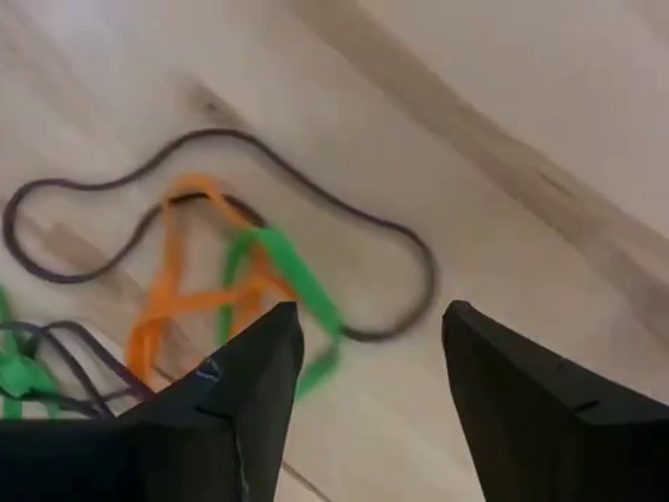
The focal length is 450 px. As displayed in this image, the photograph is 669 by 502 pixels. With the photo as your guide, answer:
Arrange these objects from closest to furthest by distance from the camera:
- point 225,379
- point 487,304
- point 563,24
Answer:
point 225,379
point 563,24
point 487,304

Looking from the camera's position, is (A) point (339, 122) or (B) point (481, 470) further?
(A) point (339, 122)

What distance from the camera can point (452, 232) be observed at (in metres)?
0.14

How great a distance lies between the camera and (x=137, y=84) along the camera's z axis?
0.14 meters

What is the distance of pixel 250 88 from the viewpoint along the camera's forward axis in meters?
0.13

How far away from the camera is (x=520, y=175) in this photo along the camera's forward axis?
0.13 m

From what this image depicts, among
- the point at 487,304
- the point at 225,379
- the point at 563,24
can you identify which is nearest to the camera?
the point at 225,379

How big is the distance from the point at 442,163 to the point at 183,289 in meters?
0.09

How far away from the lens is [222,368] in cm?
7.1

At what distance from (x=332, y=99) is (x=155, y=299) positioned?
8.6 cm

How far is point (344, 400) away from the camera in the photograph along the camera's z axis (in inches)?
6.01

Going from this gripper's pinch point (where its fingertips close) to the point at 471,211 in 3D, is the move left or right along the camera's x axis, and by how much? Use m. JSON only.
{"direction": "right", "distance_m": 0.029}

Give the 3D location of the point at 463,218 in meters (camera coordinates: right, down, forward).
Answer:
(0.038, -0.010, 0.135)

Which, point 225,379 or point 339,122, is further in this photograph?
point 339,122

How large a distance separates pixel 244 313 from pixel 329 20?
9.1cm

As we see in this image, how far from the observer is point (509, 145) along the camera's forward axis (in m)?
0.13

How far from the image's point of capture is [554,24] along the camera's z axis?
0.12m

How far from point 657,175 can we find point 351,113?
3.47 inches

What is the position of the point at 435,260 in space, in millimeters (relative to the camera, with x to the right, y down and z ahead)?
(31, 3, 138)

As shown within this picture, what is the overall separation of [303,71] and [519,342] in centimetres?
9.3

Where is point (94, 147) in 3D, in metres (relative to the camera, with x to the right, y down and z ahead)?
(-0.075, -0.032, 0.140)

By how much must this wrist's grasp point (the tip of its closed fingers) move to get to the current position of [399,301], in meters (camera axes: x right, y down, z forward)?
(0.009, -0.002, 0.033)

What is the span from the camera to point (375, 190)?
0.14 metres

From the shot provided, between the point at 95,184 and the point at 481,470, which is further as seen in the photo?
the point at 95,184

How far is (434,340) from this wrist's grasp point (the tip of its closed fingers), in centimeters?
4.2

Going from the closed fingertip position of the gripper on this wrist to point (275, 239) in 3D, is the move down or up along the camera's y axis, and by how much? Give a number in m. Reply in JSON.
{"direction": "up", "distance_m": 0.022}
